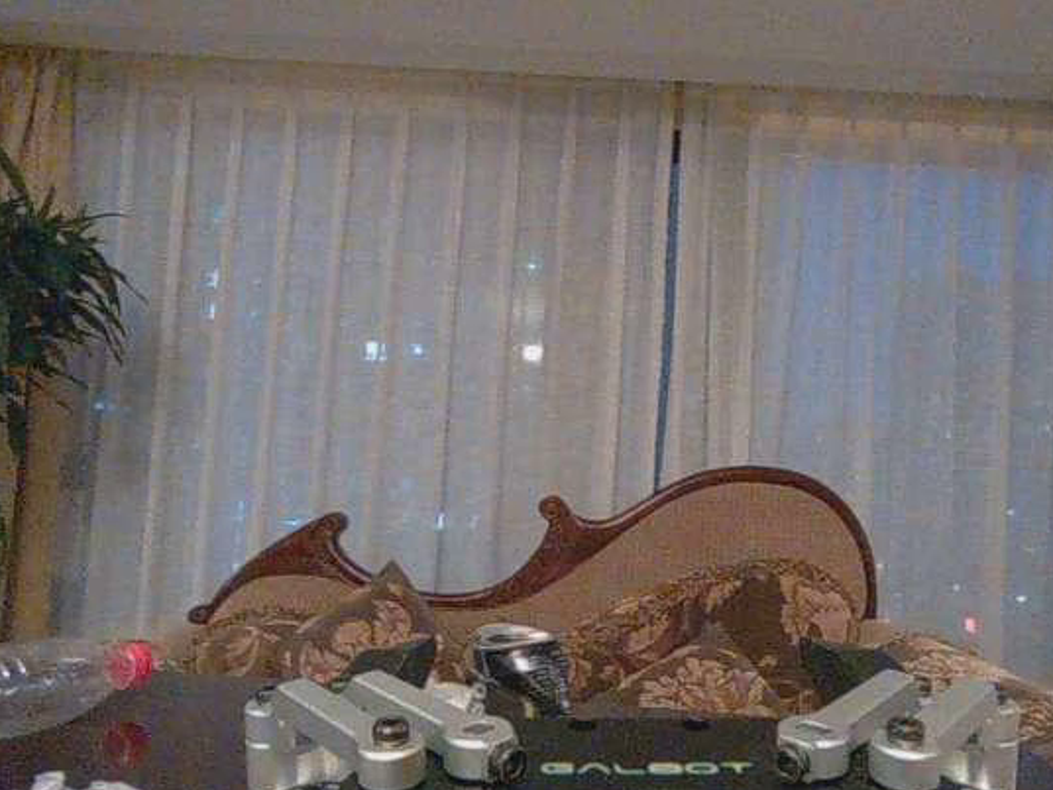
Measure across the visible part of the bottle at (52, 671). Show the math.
Physical span ≈ 5.9 cm
Opposite edges: (46, 638), (63, 721)
Apparent span = sqrt((63 - 46)^2 + (721 - 638)^2) = 85 px
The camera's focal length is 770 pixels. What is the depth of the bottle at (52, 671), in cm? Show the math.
Depth = focal length * physical span / apparent span = 770 * 5.9 / 85 = 53.4 cm
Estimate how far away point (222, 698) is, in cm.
63.2
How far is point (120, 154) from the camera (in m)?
2.64
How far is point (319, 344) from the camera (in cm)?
261.0
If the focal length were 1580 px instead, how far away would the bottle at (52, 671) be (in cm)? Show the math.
Depth = focal length * physical span / apparent span = 1580 * 5.9 / 85 = 109.7 cm
